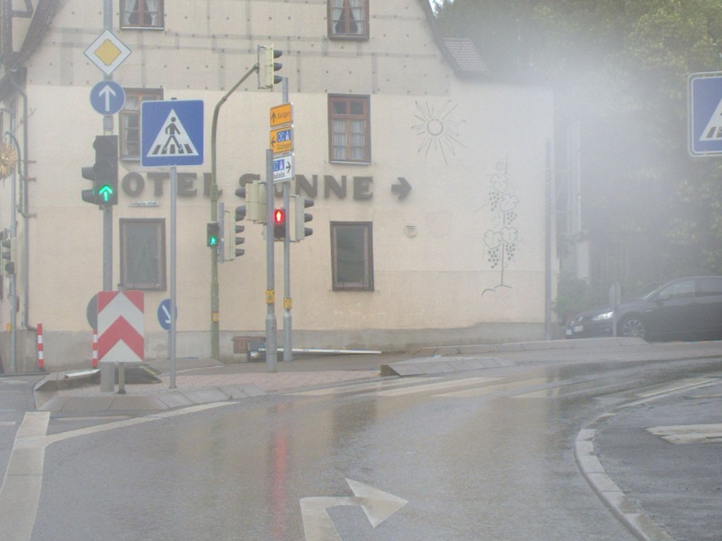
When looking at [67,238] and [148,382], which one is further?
[67,238]

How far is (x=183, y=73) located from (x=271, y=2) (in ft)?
9.07

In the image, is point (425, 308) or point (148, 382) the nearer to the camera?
point (148, 382)

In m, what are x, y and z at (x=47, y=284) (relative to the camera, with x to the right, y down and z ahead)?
(-7.16, 0.31, 45.95)

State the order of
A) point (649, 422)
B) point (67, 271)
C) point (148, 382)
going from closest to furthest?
point (649, 422) < point (148, 382) < point (67, 271)

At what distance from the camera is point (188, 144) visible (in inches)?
882

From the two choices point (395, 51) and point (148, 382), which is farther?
point (395, 51)

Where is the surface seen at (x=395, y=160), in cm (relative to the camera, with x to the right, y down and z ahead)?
(82, -264, 4844)

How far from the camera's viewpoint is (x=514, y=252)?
161 ft

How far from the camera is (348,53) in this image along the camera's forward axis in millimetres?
48259

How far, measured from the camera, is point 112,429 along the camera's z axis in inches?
706

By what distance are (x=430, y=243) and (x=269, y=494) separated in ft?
89.8

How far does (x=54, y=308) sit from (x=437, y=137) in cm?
1015

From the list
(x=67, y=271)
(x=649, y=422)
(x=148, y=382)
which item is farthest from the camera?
(x=67, y=271)

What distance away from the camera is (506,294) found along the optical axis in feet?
161

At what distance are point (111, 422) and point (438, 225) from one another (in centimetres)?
3020

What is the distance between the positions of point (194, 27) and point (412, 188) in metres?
6.45

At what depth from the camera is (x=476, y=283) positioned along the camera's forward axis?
160 feet

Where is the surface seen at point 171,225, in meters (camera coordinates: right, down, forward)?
(-4.43, -1.04, 46.89)

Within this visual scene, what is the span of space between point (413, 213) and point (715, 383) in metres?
25.0

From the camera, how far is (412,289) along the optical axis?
48.3 metres

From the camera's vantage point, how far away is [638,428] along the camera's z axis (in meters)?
16.9

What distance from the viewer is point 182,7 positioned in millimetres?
47154
